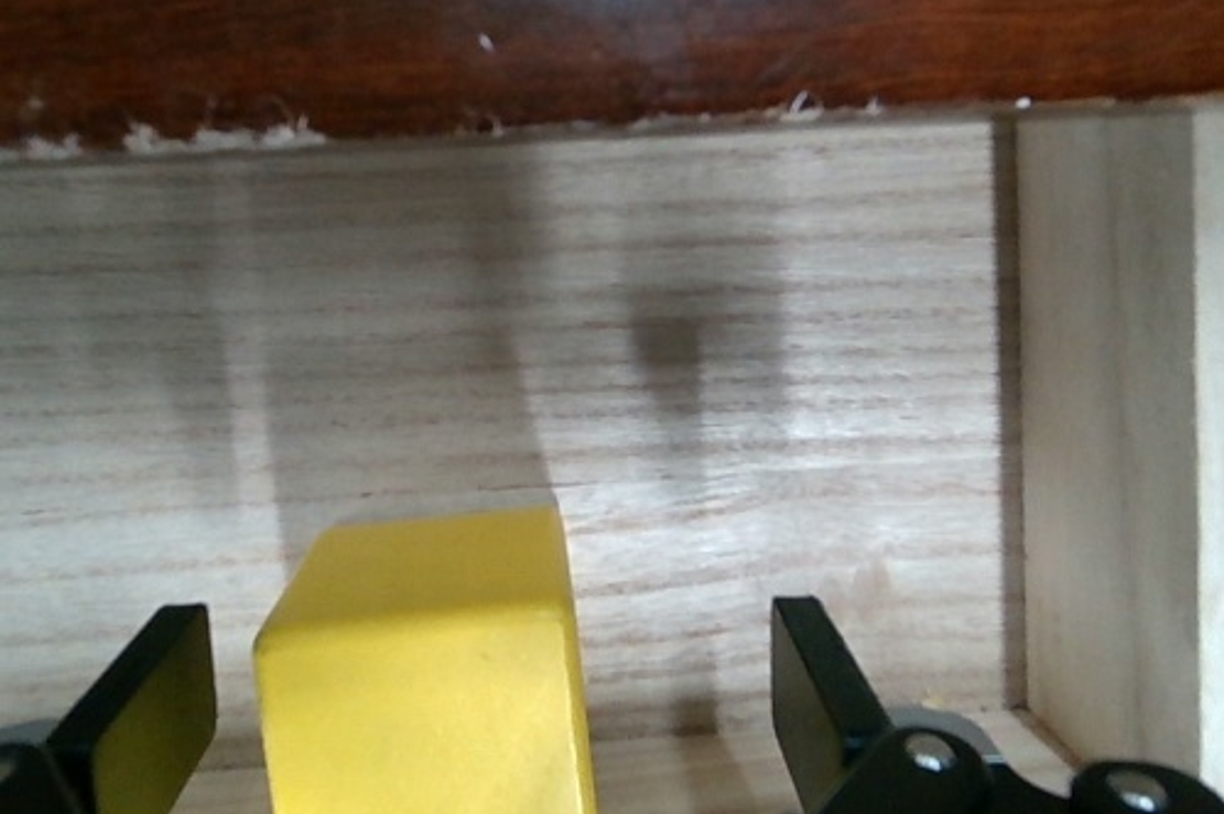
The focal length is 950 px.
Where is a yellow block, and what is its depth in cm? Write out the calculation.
Position in the image: (415, 653)
Opposite edges: (264, 709), (579, 680)
Size in the image = sqrt((579 - 264)**2 + (709 - 680)**2) = 316 px
Actual size ~ 4.7 cm
Distance from the camera = focal length * actual size / size in the image = 950 * 4.7 / 316 = 14.1 cm
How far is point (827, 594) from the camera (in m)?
0.195
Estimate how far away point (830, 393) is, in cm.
19.2
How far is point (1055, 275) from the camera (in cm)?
17.7
